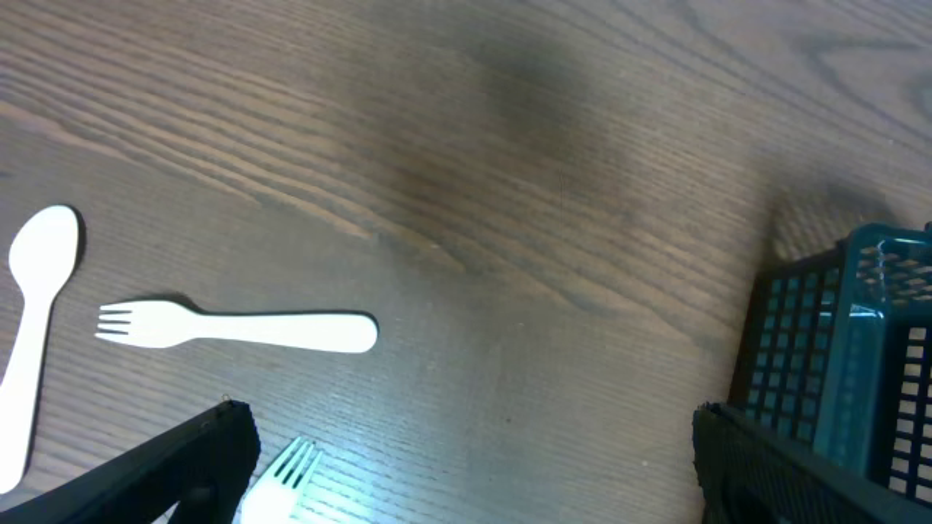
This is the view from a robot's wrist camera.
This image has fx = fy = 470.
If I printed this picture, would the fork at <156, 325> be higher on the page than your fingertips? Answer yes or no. yes
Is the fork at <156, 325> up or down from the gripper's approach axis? down
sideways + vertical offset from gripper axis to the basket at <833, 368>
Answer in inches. right 7.4 in, down 3.2 in
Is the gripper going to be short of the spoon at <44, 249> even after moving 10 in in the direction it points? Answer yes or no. no
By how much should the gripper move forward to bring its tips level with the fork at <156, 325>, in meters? 0.159 m
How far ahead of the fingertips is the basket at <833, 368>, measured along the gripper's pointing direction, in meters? 0.122 m
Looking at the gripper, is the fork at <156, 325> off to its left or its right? left
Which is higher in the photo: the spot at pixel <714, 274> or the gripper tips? the spot at pixel <714, 274>
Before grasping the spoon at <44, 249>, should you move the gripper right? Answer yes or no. no
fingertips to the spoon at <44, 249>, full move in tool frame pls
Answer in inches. left 9.8 in, down 1.6 in, forward 7.0 in
